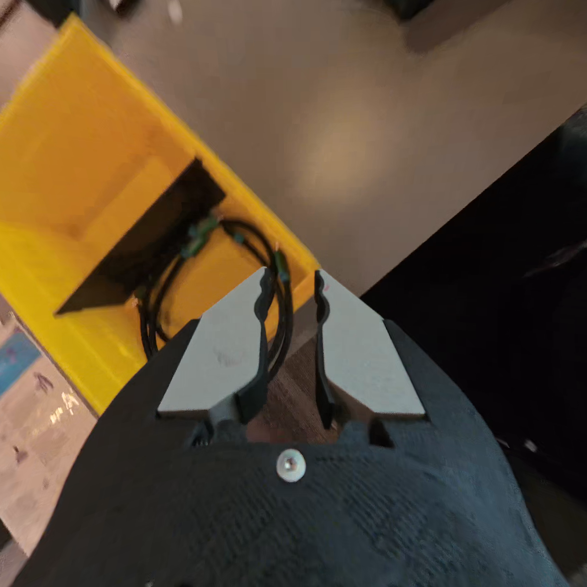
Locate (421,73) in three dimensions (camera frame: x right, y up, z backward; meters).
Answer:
(0.133, 0.229, -0.256)

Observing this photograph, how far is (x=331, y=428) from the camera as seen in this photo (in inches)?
41.58

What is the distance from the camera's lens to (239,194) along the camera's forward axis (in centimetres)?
19.9

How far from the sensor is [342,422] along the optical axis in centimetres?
7.4

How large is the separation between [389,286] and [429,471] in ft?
1.35

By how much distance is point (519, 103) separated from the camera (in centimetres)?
24.3

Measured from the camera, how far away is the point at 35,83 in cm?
20.7

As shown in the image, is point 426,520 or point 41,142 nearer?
point 426,520

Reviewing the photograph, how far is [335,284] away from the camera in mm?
116

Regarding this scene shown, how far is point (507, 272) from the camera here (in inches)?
15.56

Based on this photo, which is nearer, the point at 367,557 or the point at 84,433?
the point at 367,557

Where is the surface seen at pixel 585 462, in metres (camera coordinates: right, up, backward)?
(0.343, -0.198, -0.289)

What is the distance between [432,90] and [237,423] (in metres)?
0.35

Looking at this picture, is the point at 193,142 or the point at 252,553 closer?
the point at 252,553

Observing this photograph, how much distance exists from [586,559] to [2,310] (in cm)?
79.5

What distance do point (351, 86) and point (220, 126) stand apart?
153mm

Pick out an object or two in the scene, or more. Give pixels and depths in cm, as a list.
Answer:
- yellow plastic bin (95,165): 28.3 cm

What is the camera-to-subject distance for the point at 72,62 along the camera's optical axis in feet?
0.69
